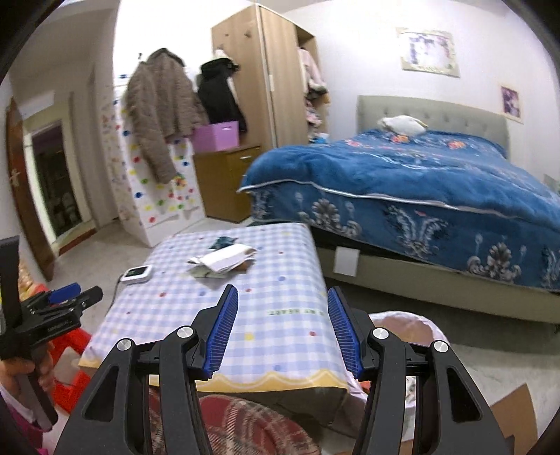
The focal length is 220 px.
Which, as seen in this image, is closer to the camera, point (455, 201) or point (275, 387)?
point (275, 387)

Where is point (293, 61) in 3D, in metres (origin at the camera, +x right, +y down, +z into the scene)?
(0.105, -1.720, 1.576)

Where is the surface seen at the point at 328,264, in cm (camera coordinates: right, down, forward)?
(16.8, 9.9, 79.0)

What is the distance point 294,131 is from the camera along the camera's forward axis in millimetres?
1856

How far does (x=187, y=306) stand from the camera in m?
0.37

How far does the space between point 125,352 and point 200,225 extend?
186.6 centimetres

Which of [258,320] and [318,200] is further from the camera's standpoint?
[318,200]

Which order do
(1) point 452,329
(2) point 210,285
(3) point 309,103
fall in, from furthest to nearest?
(3) point 309,103 > (1) point 452,329 > (2) point 210,285

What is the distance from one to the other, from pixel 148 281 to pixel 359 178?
62.9cm

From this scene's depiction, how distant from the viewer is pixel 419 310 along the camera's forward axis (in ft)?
2.48

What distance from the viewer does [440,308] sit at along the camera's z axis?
733 mm

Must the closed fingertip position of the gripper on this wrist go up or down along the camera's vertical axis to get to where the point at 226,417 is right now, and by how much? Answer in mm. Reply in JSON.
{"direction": "down", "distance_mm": 168}

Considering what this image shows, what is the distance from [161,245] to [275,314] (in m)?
0.48

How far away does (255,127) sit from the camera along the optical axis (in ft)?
5.41

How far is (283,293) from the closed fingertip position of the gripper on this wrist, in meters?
0.27

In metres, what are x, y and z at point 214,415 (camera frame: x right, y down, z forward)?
(-0.080, 0.206, 0.179)

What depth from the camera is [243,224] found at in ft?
5.67

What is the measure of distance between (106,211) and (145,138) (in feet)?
6.58

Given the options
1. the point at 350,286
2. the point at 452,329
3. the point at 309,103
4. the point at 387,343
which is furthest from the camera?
the point at 309,103

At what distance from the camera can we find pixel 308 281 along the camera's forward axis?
0.42 m

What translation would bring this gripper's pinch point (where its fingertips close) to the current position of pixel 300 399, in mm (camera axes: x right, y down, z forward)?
(23, 182, 103)

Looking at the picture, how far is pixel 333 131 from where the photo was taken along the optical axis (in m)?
2.46

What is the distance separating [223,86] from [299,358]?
197.4cm

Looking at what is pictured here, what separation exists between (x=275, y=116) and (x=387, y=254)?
57.96 inches

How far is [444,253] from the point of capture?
1.663ft

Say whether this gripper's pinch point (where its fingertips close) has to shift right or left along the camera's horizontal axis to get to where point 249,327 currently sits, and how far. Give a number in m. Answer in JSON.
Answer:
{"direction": "left", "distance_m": 0.055}

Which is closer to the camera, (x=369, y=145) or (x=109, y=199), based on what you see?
(x=369, y=145)
